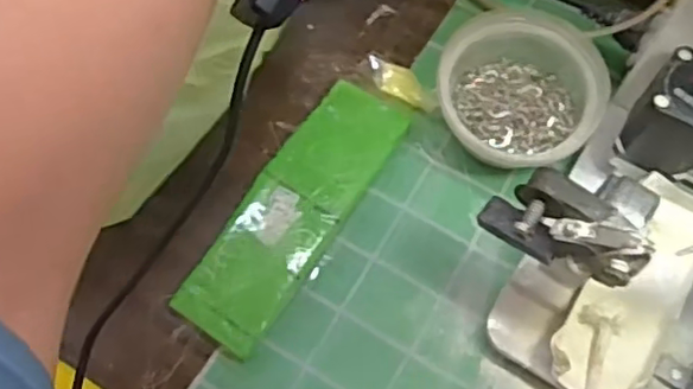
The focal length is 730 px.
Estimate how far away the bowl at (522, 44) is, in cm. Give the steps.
Endpoints: (436, 88), (610, 88)
Actual size ≈ 10.9 cm
Size in pixels = 610 − 436 = 174 px
Depth = focal length × actual size ÷ size in pixels = 730 × 10.9 ÷ 174 = 45.7 cm
